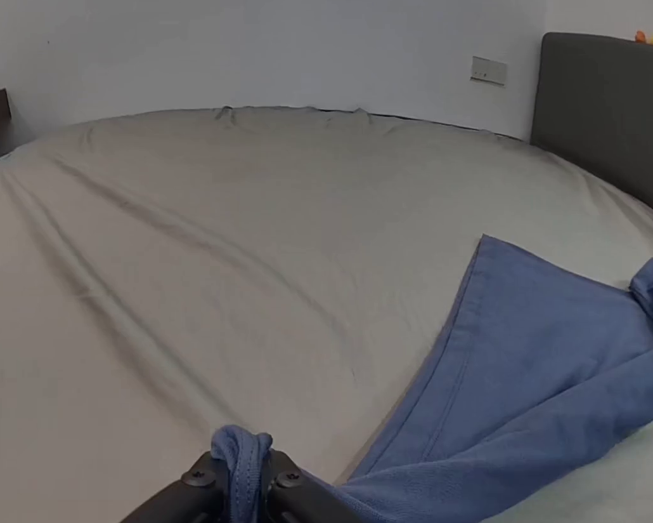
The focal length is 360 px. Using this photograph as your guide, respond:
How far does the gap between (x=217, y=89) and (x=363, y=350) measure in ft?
4.114

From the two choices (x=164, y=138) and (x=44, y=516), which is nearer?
(x=44, y=516)

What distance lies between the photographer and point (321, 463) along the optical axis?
0.176 m

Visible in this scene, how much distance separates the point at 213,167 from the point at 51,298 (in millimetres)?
398

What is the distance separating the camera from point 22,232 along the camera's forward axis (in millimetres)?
362

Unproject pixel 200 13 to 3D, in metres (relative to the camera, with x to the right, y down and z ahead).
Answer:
(-0.389, -0.903, 1.052)

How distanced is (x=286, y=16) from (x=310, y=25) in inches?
3.54

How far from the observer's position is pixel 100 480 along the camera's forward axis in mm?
140

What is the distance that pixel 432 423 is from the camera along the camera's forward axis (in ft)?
0.668

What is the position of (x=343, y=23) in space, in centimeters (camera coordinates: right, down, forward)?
(10.8, -86.3, 115.8)

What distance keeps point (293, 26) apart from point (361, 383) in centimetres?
130.0

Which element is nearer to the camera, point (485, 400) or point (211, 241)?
point (485, 400)

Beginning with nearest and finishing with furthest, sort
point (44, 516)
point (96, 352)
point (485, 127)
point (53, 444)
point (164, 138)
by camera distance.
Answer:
point (44, 516) < point (53, 444) < point (96, 352) < point (164, 138) < point (485, 127)

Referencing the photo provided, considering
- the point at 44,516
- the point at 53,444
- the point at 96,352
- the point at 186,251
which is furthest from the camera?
the point at 186,251

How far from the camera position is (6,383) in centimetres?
17.3

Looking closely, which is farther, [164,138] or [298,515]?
[164,138]

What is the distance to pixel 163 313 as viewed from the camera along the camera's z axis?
0.859 feet

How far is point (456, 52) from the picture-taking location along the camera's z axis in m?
1.257

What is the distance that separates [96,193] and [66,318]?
12.58 inches

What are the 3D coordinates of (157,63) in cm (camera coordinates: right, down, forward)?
(-57.6, -75.3, 111.2)

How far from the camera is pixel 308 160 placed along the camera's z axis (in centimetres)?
66.7

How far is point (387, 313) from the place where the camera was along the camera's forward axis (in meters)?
0.295

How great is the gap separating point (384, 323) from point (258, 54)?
1.224m
